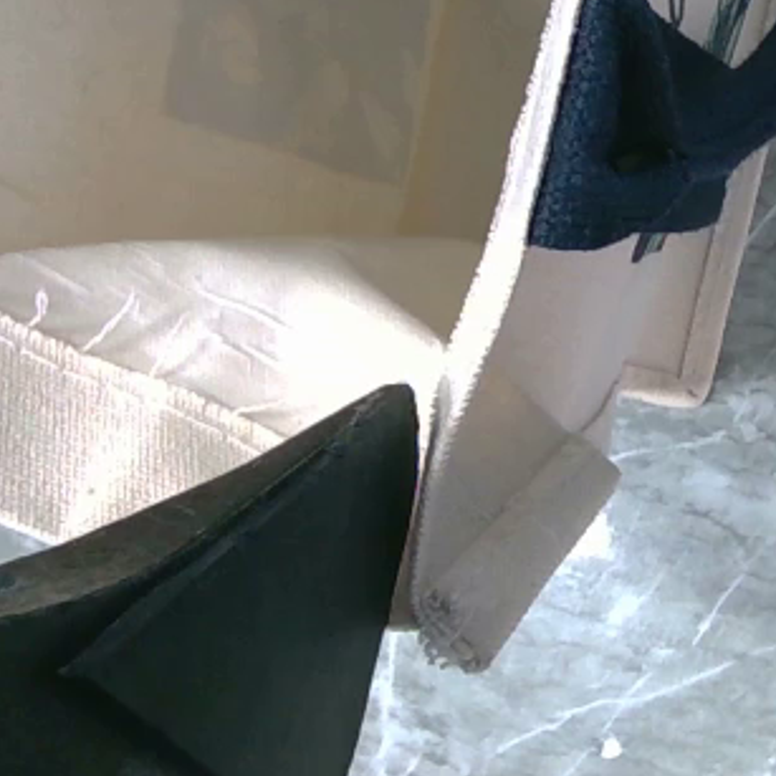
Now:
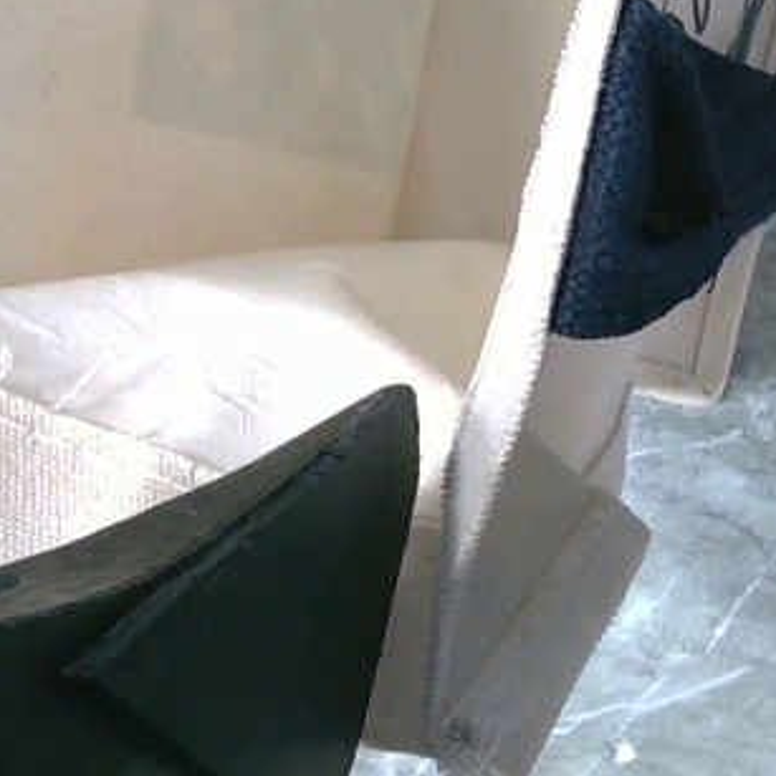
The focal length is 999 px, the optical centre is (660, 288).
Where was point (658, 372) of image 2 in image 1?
[645, 376]
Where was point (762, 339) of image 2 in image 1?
[744, 345]
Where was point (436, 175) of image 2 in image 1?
[435, 189]
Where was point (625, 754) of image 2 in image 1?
[612, 749]
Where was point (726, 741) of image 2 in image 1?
[710, 735]
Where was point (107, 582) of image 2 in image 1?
on the gripper
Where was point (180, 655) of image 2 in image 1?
on the gripper
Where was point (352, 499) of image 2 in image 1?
on the gripper
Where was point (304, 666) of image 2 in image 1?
on the gripper
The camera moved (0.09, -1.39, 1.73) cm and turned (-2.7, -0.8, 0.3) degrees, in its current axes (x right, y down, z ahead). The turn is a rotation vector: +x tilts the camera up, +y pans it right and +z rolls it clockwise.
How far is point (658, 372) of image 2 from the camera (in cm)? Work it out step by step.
In image 1: (645, 376)
Lens distortion: small
Without the rotation = (645, 376) rotated by (2.7, 0.8, -0.3) degrees = (659, 329)
Shift in y = 329 - 372 = -43 px
Pixels from centre = 329 - 288 = 41 px
Depth = (focal length * move down - pixels from centre * move ahead) / shift = (999 * (-1.39) - 41 * 1.73) / (-43) = (-1388.61 - 70.93) / (-43) = -1459.54 / (-43) = 33.9 cm
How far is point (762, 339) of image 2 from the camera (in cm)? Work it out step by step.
In image 1: (744, 345)
Lens distortion: small
Without the rotation = (744, 345) rotated by (2.7, 0.8, -0.3) degrees = (758, 297)
Shift in y = 297 - 339 = -42 px
Pixels from centre = 297 - 288 = 9 px
Depth = (focal length * move down - pixels from centre * move ahead) / shift = (999 * (-1.39) - 9 * 1.73) / (-42) = (-1388.61 - 15.57) / (-42) = -1404.18 / (-42) = 33.4 cm
